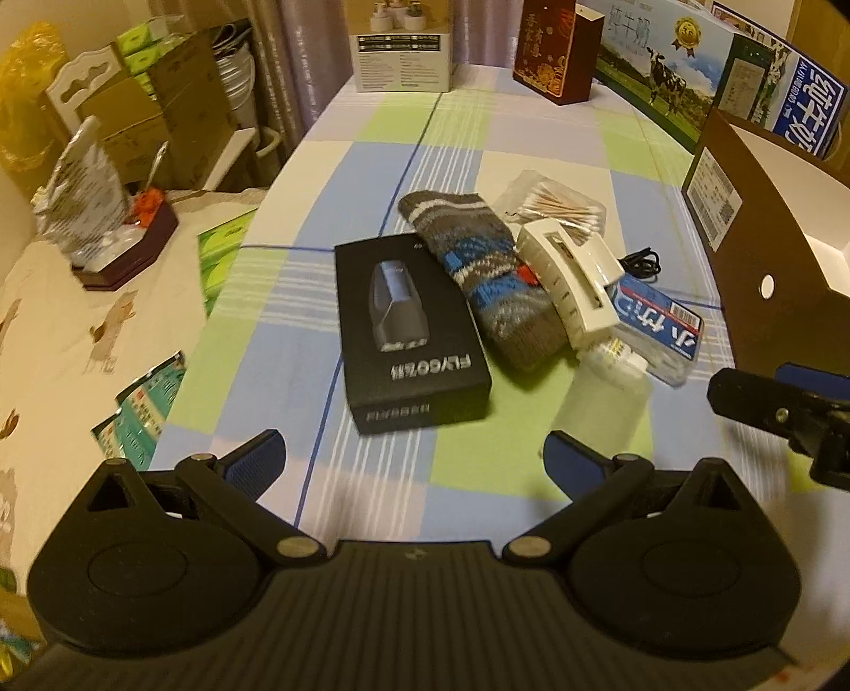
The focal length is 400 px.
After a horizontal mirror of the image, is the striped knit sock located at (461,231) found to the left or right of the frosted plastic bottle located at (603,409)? right
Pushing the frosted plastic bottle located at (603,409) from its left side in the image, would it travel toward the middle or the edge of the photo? the edge
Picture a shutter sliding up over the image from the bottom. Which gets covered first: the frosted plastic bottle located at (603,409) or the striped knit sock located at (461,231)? the frosted plastic bottle
